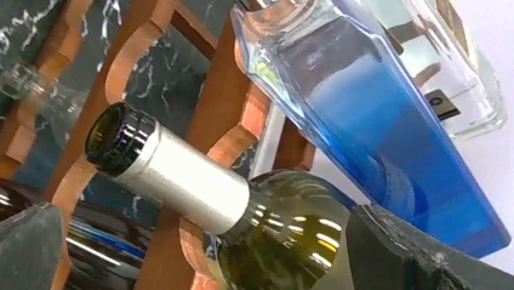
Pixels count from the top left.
Across the image, toward the green bottle @ (x=269, y=232), which way does the blue square bottle @ (x=372, y=111) need to go? Left or right? Format: JSON
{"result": "left"}
For the blue square bottle @ (x=372, y=111) to reach the green bottle @ (x=269, y=232), which vertical direction in the image does it need to move? Format: JSON
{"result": "down"}
